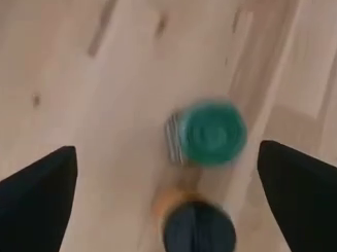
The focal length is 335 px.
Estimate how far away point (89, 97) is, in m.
0.328
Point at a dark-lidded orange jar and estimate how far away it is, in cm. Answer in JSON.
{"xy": [199, 235], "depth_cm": 20.0}
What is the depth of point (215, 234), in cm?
20.0
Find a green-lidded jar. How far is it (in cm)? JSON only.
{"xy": [207, 132], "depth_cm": 21.4}
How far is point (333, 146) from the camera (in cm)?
31.8
